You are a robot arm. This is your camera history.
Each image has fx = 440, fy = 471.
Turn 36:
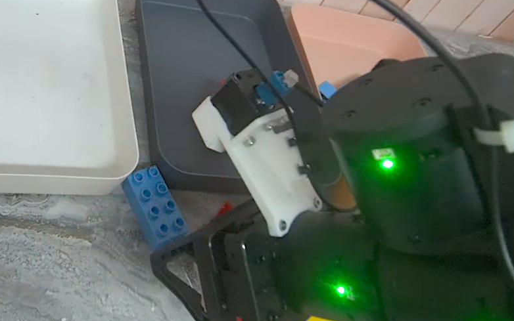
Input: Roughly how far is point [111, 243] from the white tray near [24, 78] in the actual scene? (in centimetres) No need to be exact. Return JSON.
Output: {"answer_cm": 18}
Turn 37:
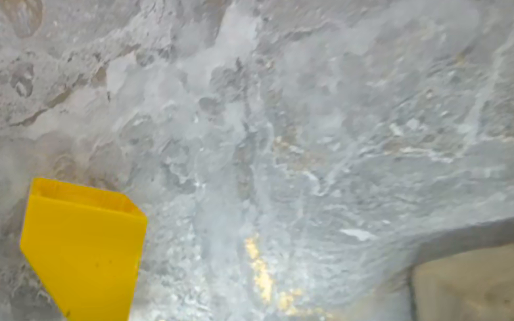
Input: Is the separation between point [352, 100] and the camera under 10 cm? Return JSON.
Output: {"answer": false}
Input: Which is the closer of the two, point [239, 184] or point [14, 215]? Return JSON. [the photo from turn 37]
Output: {"answer": "point [14, 215]"}
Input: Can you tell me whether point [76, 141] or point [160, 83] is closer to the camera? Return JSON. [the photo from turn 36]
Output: {"answer": "point [76, 141]"}
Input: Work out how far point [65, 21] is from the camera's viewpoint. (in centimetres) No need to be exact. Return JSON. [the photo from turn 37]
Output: {"answer_cm": 13}
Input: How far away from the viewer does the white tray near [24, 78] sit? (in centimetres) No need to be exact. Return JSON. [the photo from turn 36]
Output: {"answer_cm": 39}
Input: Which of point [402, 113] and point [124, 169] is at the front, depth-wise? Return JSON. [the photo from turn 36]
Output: {"answer": "point [402, 113]"}
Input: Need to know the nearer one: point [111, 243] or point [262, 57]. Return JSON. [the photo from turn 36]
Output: {"answer": "point [111, 243]"}
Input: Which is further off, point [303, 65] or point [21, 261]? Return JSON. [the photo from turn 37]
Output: {"answer": "point [303, 65]"}
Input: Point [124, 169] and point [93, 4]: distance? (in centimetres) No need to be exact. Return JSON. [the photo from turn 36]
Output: {"answer_cm": 22}
